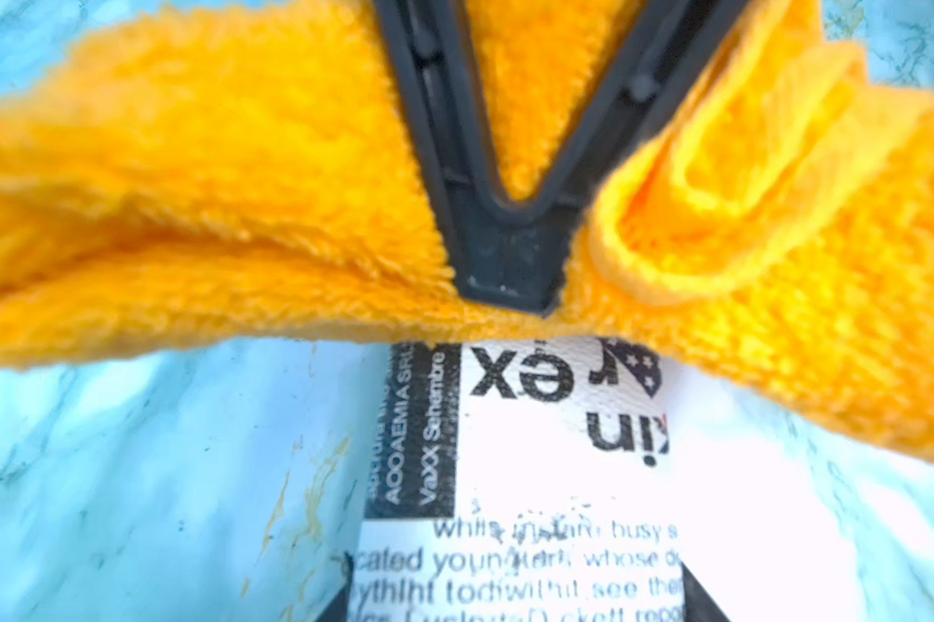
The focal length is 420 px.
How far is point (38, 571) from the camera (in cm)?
11.3
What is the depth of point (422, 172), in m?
0.06
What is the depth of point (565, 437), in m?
0.07
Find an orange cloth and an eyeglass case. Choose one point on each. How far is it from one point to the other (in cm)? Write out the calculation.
Orange cloth: pixel (223, 213), depth ≈ 5.4 cm
Eyeglass case: pixel (546, 503), depth ≈ 6.8 cm
Gap across the image ≈ 5.9 cm
Depth gap = 6.8 - 5.4 = 1.4 cm
Total distance = √(gap across the image² + depth gap²) = √(5.9² + 1.4²) = 6.1 cm
